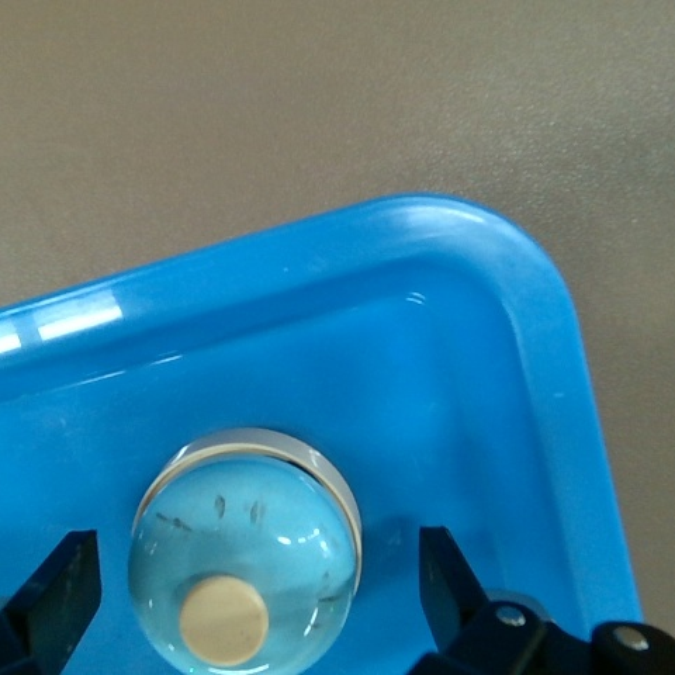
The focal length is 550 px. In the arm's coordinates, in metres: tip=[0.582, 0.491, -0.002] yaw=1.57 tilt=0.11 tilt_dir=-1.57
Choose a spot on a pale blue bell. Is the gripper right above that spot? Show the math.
Pale blue bell: pixel (246, 544)
Spot straight below the gripper: (258, 537)
Offset right in the image ≈ 0.004 m
Offset up in the image ≈ 0.018 m
Image right, in the arm's axes = (cos(yaw), sin(yaw)) = (cos(1.57), sin(1.57)) = (0.001, 1.000)
Image up, in the arm's axes = (-sin(yaw), cos(yaw)) = (-1.000, 0.001)
Move = offset right × image right + offset up × image up = 0.004 × (0.001, 1.000) + 0.018 × (-1.000, 0.001) = (-0.018, 0.004) m
Target = tip + move = (0.582, 0.491) + (-0.018, 0.004) = (0.564, 0.495) m
Distance to move = √((-0.018)² + 0.004²) = 0.018 m
Lined up (within 0.02 m)? 0.018 < 0.02, so yes
